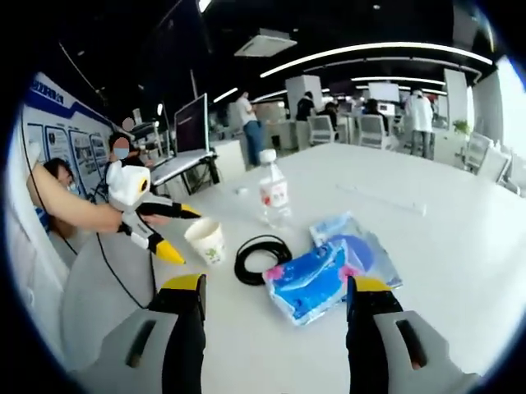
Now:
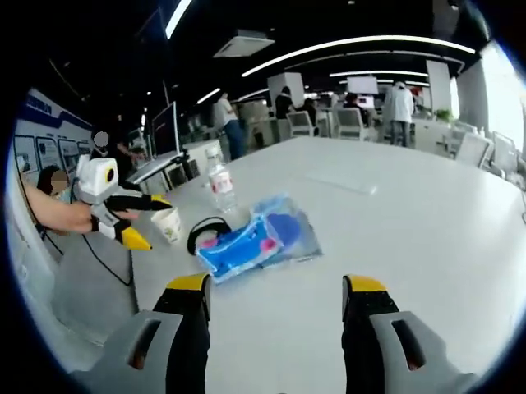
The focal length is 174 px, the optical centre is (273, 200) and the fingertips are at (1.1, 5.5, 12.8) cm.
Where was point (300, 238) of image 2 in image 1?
[376, 265]
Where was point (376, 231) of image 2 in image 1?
[437, 254]
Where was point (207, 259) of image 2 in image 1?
[280, 295]
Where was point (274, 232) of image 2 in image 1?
[356, 260]
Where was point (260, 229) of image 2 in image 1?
[339, 256]
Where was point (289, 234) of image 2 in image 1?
[365, 260]
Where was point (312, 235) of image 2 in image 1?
[388, 261]
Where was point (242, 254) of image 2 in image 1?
[322, 289]
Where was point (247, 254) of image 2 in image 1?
[327, 287]
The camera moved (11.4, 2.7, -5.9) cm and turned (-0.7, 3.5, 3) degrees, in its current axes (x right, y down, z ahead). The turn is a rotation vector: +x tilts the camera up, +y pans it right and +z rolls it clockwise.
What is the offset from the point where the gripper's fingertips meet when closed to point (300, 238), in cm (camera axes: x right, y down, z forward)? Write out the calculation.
In image 1: (376, 265)
Lens distortion: too large to triangulate
Depth ~ 31.4 cm
Right of the camera ~ 5.0 cm
Down from the camera ~ 7.1 cm
Offset = (right, down, depth) - fingertips = (5.0, 7.1, 31.4) - (1.1, 5.5, 12.8) = (3.9, 1.6, 18.6) cm
Would the fingertips close on that exact spot? no
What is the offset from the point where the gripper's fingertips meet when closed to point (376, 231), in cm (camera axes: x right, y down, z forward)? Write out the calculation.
In image 1: (437, 254)
Lens distortion: too large to triangulate
Depth ~ 29.9 cm
Right of the camera ~ 20.4 cm
Down from the camera ~ 6.1 cm
Offset = (right, down, depth) - fingertips = (20.4, 6.1, 29.9) - (1.1, 5.5, 12.8) = (19.3, 0.6, 17.1) cm
Would the fingertips close on that exact spot? no
